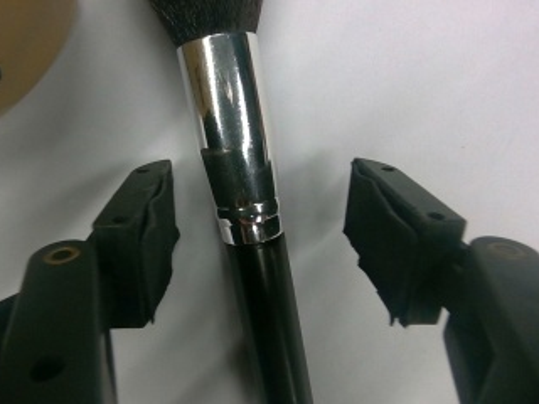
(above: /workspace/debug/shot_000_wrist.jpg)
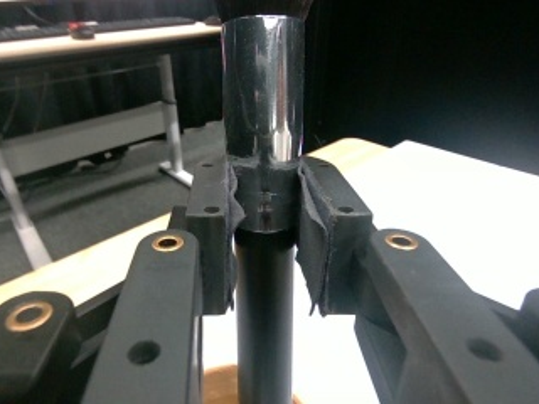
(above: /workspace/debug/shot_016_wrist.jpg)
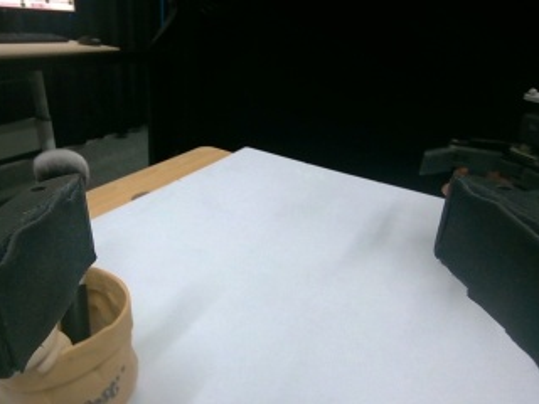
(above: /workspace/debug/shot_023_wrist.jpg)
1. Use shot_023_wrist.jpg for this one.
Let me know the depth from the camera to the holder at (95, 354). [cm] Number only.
18.6
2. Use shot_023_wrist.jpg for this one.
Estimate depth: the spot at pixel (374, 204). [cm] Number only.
54.7
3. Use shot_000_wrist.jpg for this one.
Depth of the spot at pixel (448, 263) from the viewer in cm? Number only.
7.6
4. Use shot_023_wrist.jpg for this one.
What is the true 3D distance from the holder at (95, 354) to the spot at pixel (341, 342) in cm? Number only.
19.4
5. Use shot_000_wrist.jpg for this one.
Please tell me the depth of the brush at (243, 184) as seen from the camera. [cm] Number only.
9.3
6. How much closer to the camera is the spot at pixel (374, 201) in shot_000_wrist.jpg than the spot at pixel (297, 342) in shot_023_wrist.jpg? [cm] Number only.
21.0
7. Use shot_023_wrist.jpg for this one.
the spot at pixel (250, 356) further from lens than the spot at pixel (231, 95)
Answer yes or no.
No.
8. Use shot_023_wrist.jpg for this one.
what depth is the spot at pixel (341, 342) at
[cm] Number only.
30.4
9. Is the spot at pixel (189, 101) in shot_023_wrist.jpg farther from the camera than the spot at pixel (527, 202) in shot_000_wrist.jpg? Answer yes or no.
Yes.
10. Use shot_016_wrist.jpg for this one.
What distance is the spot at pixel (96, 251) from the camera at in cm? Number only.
35.4
